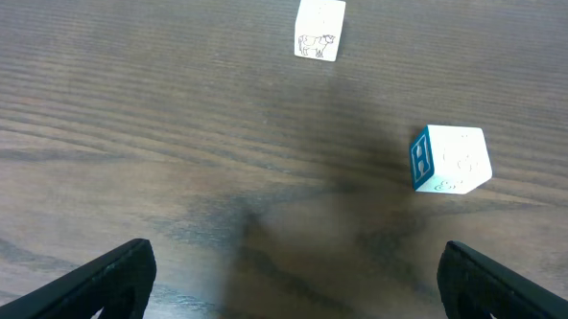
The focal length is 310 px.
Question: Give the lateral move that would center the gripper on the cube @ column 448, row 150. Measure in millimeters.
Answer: 83 millimeters right

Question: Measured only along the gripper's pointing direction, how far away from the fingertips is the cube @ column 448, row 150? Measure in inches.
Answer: 3 inches

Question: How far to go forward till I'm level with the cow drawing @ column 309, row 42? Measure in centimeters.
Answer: 15 centimeters

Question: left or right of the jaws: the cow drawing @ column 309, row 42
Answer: right

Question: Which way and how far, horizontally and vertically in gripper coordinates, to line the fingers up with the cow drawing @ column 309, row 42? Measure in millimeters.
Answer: 11 millimeters right, then 43 millimeters up

